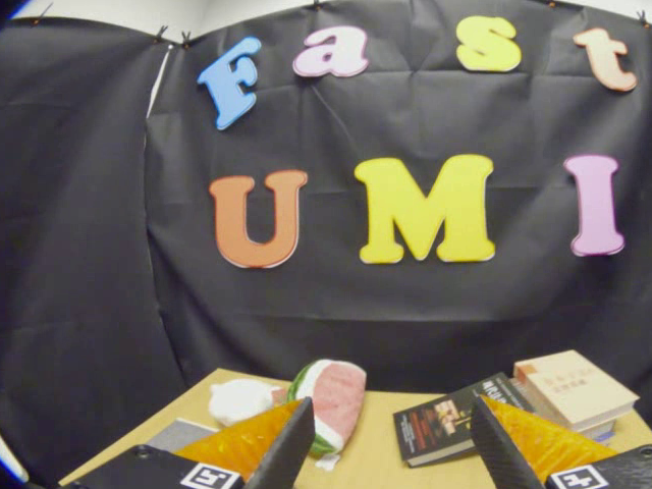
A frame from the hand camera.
How do pixel (432, 299) and the light wooden table at (366, 483) compare, which is closer to the camera?
Answer:
The light wooden table at (366, 483), it seems.
Could you estimate how far pixel (431, 281) is from the camera (m)? No need to be exact.
Answer:
I'd say 0.79 m.
Give me the depth of pixel (339, 173). Give it in m. No need to be exact.
Answer:
0.88 m.
Say the depth of pixel (452, 247). Give it in m. No need to be exact.
Answer:
Estimated at 0.77 m.
I want to know how far pixel (405, 233) is from the camera. Give it in m. No need to be exact.
Answer:
Roughly 0.81 m from the viewpoint.
The light wooden table at (366, 483) to pixel (405, 233), how far (m)? No need to be exact.
Answer:
Best guess: 0.66 m.
Give me the depth of pixel (558, 228). Give it in m. No need to be exact.
Answer:
Somewhere near 0.66 m.
